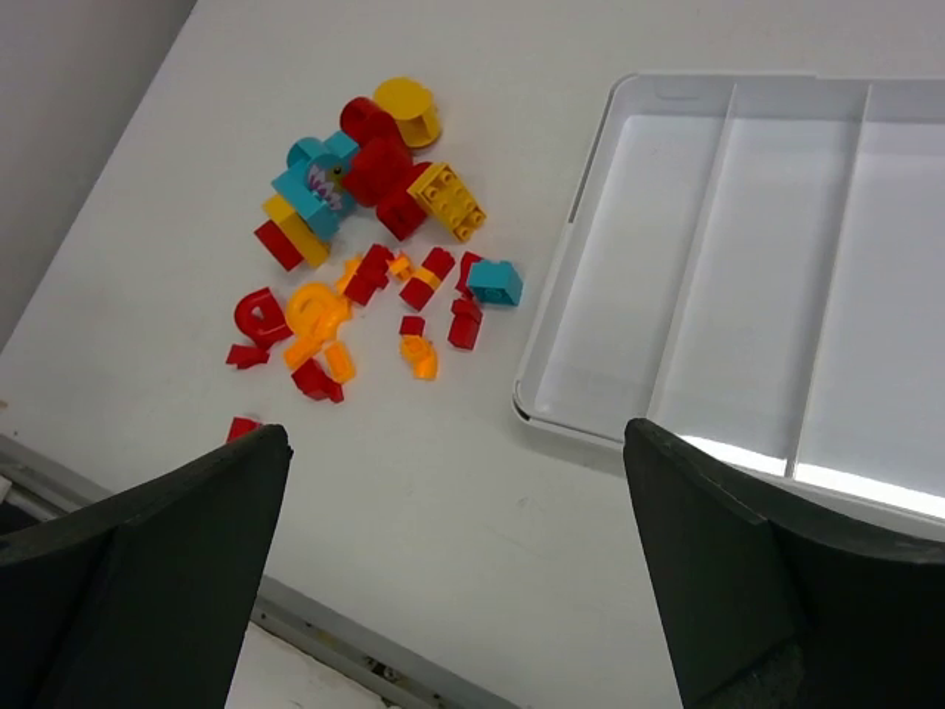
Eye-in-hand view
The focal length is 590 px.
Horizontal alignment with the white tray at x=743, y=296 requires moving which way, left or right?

Right

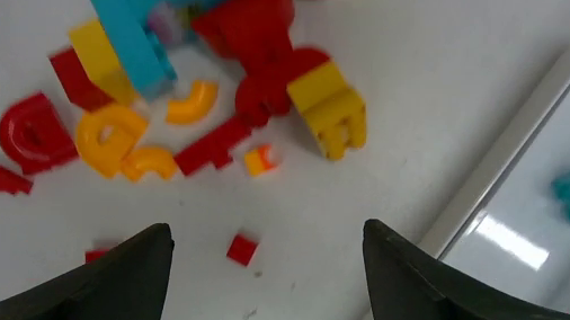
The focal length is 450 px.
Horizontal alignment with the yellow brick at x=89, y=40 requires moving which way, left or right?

Left

